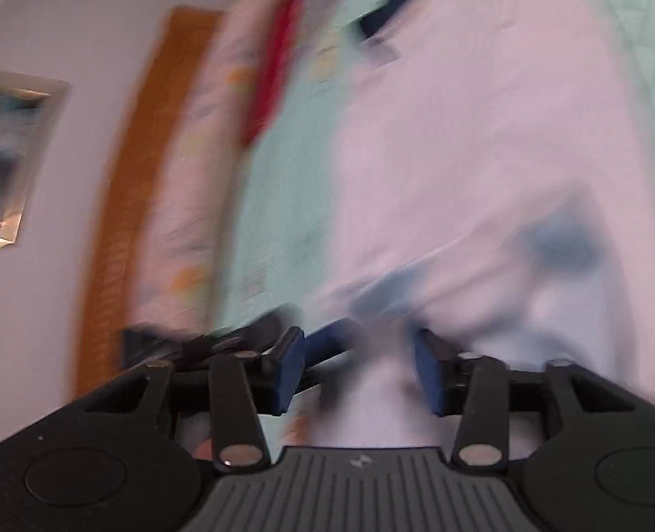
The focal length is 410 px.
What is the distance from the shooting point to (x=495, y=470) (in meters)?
0.06

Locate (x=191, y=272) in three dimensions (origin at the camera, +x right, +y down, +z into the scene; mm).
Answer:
(-332, 17, 956)

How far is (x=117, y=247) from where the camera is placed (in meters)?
1.30

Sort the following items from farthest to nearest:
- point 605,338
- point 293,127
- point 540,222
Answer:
point 293,127, point 540,222, point 605,338

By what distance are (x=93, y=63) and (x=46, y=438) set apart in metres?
2.03

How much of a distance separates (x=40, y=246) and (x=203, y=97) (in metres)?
0.95

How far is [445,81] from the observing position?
22.8cm

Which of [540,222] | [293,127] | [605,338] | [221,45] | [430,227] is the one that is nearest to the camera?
[605,338]

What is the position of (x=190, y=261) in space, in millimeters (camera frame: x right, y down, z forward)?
(-337, -9, 962)

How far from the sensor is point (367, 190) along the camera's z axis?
1.019ft

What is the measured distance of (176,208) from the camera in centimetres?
98.9

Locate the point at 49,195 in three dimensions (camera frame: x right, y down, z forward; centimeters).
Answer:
(-116.3, -26.8, 138.1)

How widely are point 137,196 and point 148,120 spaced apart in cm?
30.8

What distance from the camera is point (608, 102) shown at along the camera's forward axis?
11.4cm

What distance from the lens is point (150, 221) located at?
3.437 feet

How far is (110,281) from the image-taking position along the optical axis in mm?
1278

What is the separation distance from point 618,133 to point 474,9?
14.8cm

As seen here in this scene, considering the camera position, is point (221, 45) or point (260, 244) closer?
point (260, 244)

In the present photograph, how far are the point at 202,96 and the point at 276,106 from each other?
0.27m

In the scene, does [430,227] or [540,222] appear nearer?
[540,222]

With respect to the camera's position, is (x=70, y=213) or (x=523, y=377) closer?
(x=523, y=377)

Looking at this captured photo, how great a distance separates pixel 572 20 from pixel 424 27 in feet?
0.52

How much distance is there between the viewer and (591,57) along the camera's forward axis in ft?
0.40
